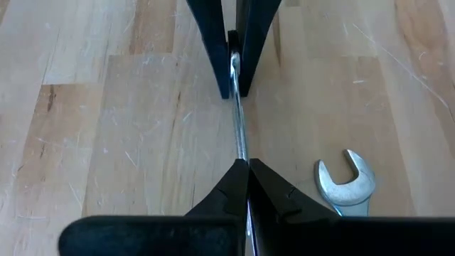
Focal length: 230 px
1. By how much, and which way, is the silver wrench seen at (348, 195) off to the side of the gripper?
a: right: 4.6 centimetres
b: left: 4.6 centimetres
a: right: 4.6 centimetres
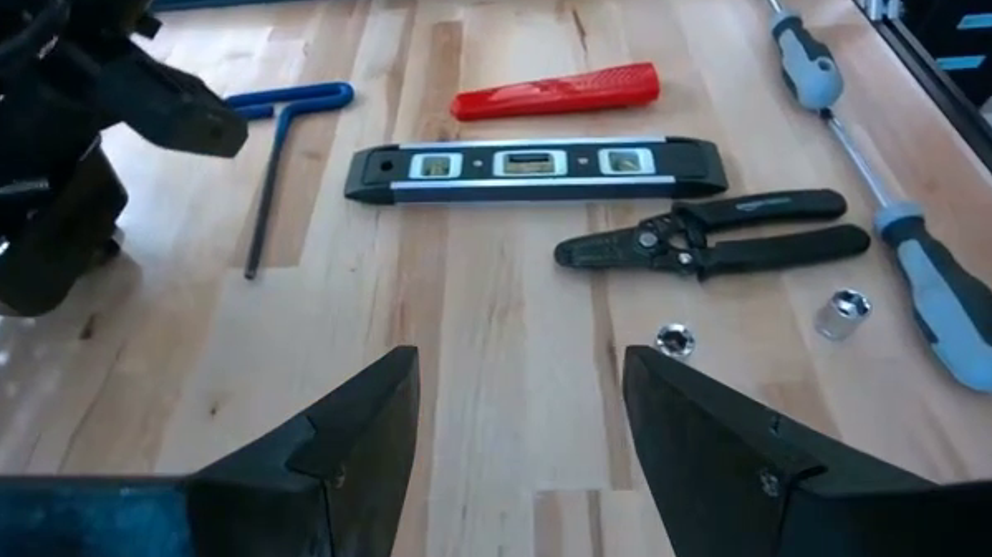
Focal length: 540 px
2. By how much, and which way, is the blue T-handle hex key seen at (328, 96) off to the side of the gripper?
a: right: 12.6 centimetres
b: left: 12.6 centimetres
b: left: 12.6 centimetres
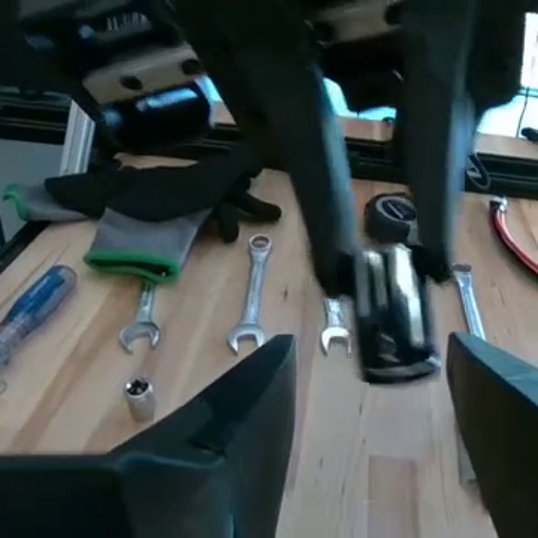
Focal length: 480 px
3. By how much, and which way, is the silver socket seen at (139, 390) off to the side of the gripper?
a: left: 13.3 centimetres
b: right: 13.3 centimetres
a: left: 13.3 centimetres
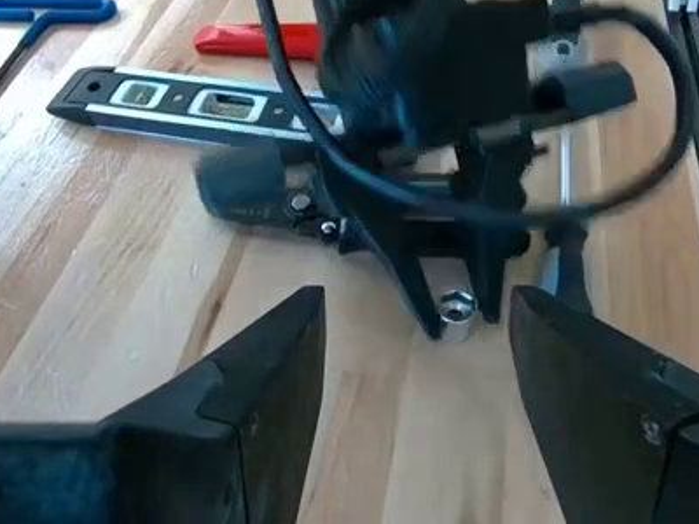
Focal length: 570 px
4. By how much, and which way, is the blue T-handle hex key seen at (39, 9) off to the side of the gripper?
a: right: 26.5 centimetres
b: left: 26.5 centimetres
b: left: 26.5 centimetres
